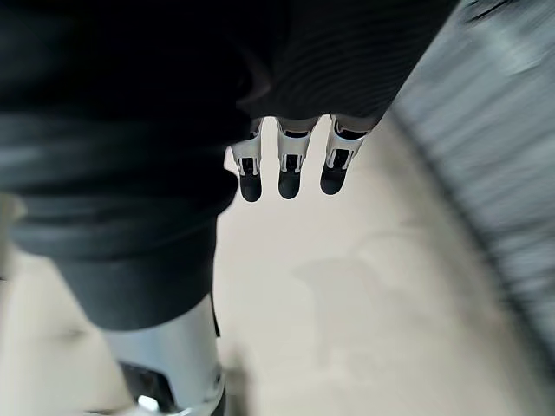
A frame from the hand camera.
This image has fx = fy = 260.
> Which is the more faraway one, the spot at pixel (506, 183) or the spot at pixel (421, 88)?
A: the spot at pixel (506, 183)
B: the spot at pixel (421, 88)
B: the spot at pixel (421, 88)
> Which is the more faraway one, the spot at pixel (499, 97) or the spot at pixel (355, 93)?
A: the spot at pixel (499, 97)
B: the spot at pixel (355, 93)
A: the spot at pixel (499, 97)
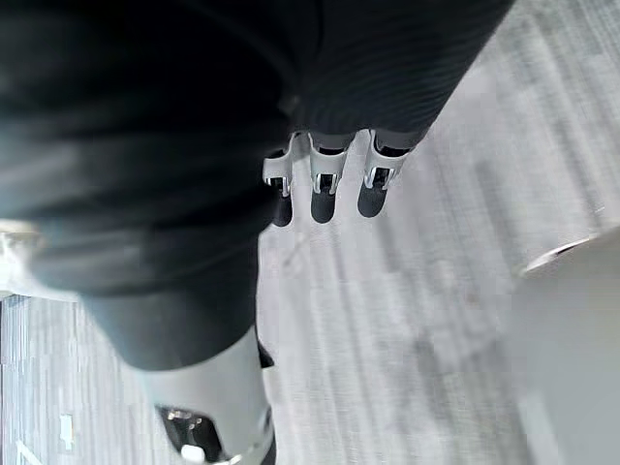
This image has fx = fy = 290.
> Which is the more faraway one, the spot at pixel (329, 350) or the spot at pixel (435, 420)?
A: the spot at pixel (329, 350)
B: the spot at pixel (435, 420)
A: the spot at pixel (329, 350)
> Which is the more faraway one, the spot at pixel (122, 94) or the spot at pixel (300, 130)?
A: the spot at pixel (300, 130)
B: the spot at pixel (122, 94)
A: the spot at pixel (300, 130)
